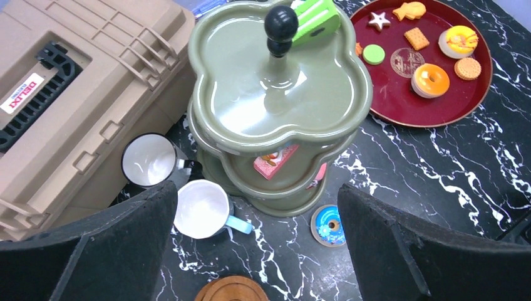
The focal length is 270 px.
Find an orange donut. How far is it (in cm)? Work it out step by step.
Position in the image: (430, 79)
Edge pixels: (411, 80), (449, 80)
Size in the image = 449 - 411 = 38 px
Actual size ≈ 7.2 cm
Distance = focal length * actual size / size in the image = 270 * 7.2 / 38 = 51.2 cm
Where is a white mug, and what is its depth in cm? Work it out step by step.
Position in the image: (203, 216)
Edge pixels: (208, 180), (214, 234)
Size in the image = sqrt((214 - 208)^2 + (234 - 180)^2) = 54 px
Actual size ≈ 7.6 cm
Distance = focal length * actual size / size in the image = 270 * 7.6 / 54 = 38.0 cm
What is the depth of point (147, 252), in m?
0.11
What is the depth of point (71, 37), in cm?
33.9
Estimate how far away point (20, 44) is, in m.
0.34
